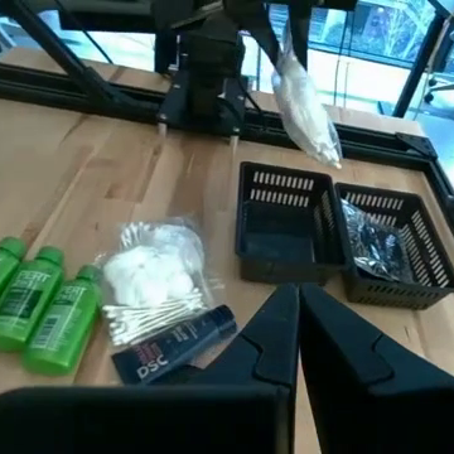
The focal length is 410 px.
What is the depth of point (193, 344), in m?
0.337
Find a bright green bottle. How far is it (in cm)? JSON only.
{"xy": [52, 353], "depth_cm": 30.6}
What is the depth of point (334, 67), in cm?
321.0
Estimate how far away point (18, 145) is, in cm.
51.8
